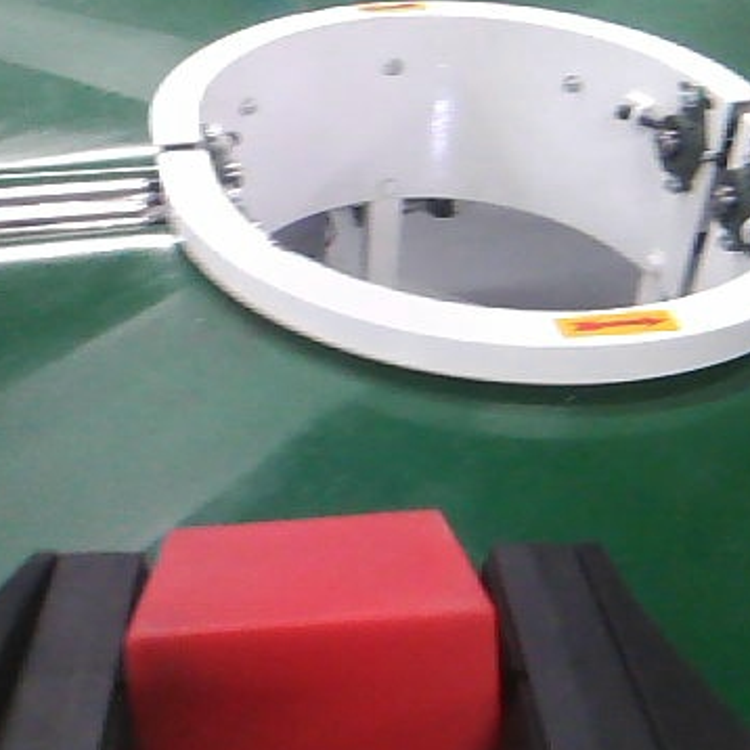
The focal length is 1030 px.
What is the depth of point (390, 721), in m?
0.103
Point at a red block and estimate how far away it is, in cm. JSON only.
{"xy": [311, 740], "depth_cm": 10.3}
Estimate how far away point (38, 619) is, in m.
0.103
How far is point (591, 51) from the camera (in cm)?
111.5
